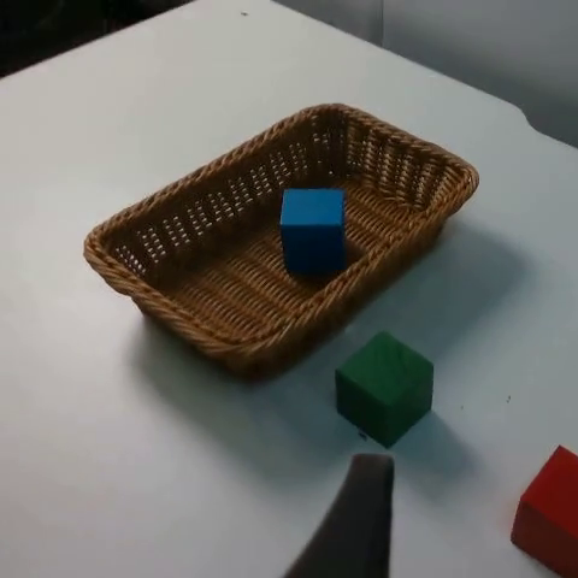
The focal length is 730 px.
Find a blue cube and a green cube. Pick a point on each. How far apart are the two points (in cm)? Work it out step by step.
Blue cube: at (311, 211), depth ≈ 59.7 cm
Green cube: at (383, 382), depth ≈ 49.2 cm
Difference across the image ≈ 14.2 cm
Depth difference = 59.7 - 49.2 = 10.5 cm
Straight-line distance = √(difference across the image² + depth difference²) = √(14.2² + 10.5²) = 17.7 cm
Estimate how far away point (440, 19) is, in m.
0.91
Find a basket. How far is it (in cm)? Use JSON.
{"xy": [194, 252], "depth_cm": 63.7}
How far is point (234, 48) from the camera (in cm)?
92.0
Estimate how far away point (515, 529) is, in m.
0.46
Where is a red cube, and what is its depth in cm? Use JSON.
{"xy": [571, 506], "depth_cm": 43.1}
